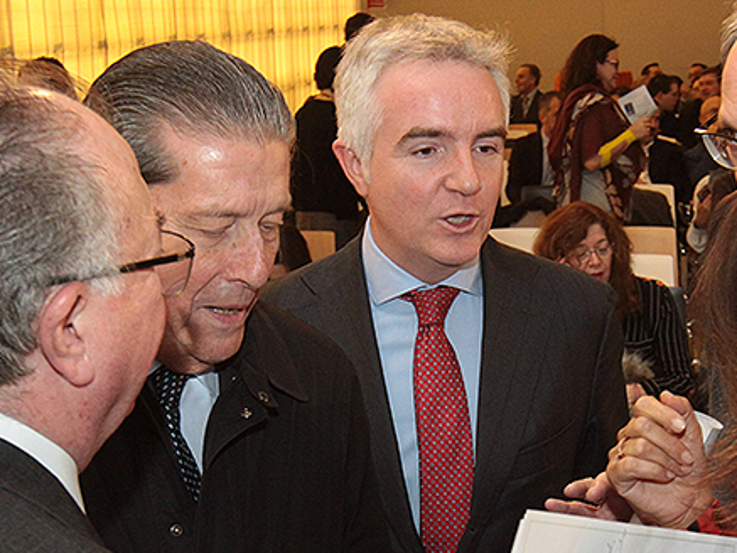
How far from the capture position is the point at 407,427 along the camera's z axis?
6.28 ft

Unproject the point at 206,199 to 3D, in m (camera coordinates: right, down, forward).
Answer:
(-0.20, -0.10, 1.39)

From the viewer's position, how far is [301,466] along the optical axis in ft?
4.99

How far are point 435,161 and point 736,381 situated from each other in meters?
0.88

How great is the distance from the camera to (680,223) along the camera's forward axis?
296 inches

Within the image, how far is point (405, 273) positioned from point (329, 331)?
17 cm

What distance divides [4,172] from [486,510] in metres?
1.17

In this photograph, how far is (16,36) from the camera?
19.1ft

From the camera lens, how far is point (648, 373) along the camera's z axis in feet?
12.6

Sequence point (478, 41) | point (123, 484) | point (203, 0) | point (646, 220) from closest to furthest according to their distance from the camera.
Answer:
point (123, 484) < point (478, 41) < point (646, 220) < point (203, 0)

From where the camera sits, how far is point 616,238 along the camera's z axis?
3.94 metres

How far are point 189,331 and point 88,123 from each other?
496 mm

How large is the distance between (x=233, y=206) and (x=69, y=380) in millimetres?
488

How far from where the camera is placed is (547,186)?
688cm

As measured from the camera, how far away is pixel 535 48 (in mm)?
15156

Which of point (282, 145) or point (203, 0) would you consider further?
point (203, 0)

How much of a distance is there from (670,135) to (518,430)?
9.23 meters

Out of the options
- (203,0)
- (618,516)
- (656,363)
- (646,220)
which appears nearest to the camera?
(618,516)

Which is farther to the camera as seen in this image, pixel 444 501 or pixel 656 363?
pixel 656 363

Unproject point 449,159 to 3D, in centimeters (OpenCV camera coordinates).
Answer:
(14, -20, 192)

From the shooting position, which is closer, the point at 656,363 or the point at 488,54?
the point at 488,54

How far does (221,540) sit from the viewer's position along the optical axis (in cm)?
139

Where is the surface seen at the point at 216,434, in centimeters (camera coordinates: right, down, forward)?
(-19, 20, 138)
